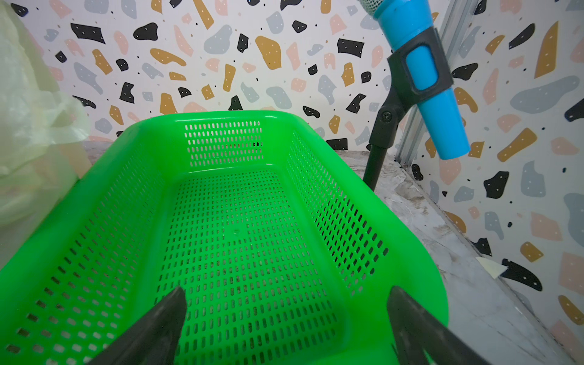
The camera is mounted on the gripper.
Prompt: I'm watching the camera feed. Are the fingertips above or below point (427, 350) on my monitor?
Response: above

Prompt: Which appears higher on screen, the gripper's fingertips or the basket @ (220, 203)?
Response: the basket @ (220, 203)

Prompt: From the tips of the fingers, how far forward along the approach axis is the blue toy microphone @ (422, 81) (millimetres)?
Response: approx. 117 mm

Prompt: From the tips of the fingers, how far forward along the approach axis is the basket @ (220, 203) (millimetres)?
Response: approx. 204 mm

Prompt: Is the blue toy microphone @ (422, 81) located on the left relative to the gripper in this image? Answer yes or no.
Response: no

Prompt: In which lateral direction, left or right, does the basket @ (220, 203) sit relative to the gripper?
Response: left

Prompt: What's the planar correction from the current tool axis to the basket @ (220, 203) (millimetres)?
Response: 100 mm left / 82 mm down

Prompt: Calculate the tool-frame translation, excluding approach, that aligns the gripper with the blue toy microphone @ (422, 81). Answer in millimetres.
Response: 111 mm right / 81 mm up

